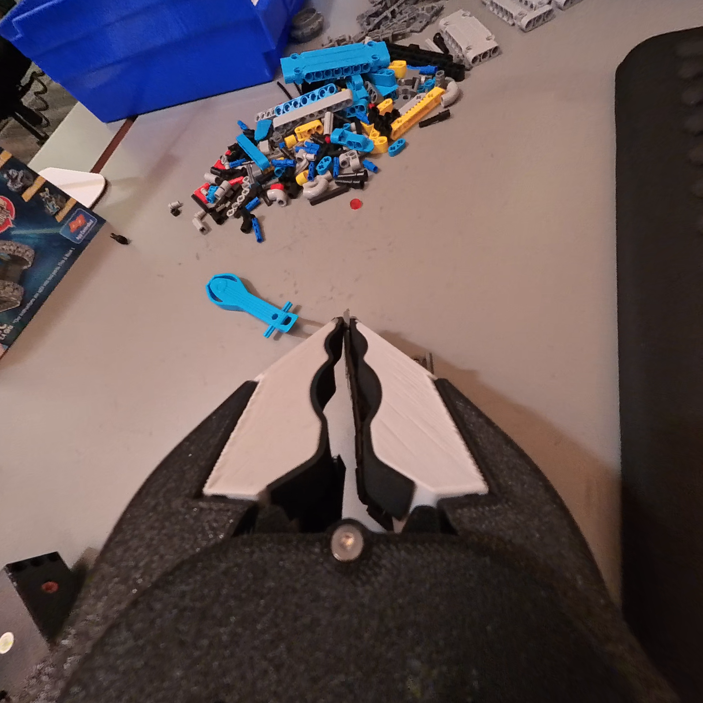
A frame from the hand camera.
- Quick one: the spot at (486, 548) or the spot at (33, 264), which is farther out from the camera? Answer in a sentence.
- I think the spot at (33, 264).
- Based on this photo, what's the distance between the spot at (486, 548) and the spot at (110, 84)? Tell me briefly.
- Straight line: 54.9 cm.
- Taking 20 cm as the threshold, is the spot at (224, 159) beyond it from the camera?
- yes
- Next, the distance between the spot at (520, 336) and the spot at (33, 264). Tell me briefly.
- ~40.5 cm
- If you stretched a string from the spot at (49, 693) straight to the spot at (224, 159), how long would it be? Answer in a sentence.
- I get 33.0 cm.
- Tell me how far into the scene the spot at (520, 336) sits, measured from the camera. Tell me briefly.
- About 15.4 cm.
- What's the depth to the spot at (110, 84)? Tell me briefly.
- Around 34.6 cm.
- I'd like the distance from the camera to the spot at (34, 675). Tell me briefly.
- Somewhere near 12.7 cm.
